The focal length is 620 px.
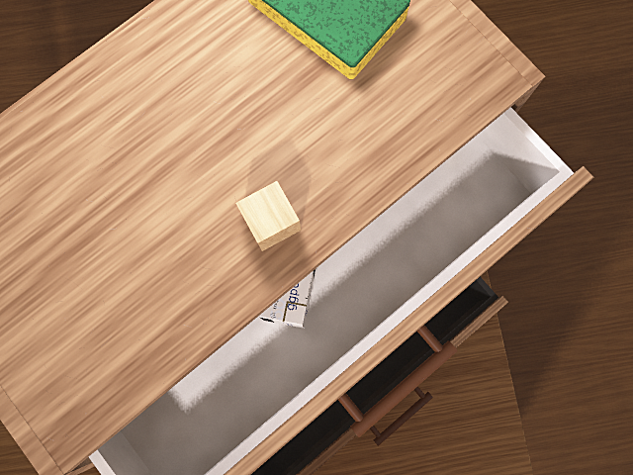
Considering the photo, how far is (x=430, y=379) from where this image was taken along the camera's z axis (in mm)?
951

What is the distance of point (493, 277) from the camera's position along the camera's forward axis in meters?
1.69

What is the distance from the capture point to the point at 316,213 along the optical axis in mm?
465

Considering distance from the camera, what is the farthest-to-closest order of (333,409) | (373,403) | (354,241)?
(333,409) > (373,403) > (354,241)

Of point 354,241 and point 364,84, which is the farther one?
point 354,241

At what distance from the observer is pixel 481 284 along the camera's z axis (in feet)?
2.93

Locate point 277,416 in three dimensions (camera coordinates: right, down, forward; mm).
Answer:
(-29, 133, 466)

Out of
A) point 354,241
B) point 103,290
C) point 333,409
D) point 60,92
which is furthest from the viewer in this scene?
point 333,409

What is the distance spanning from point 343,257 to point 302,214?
0.11m

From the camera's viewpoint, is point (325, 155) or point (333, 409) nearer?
point (325, 155)

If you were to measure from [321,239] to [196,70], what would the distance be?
0.546ft

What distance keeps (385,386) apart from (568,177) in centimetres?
48.3

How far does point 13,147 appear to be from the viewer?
1.564ft

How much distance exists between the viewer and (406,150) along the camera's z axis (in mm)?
473

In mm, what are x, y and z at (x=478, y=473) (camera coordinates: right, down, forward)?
(239, 349, 924)

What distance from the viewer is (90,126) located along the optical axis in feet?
1.57

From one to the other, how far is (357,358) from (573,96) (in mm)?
1573

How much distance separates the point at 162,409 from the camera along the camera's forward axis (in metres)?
0.53

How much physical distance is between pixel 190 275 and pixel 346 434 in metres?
0.47

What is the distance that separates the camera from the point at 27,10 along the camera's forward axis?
1.86m

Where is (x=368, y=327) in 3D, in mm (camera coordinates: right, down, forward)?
(45, 78, 546)

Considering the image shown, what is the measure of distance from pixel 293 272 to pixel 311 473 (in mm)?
473

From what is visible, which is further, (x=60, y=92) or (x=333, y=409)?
(x=333, y=409)
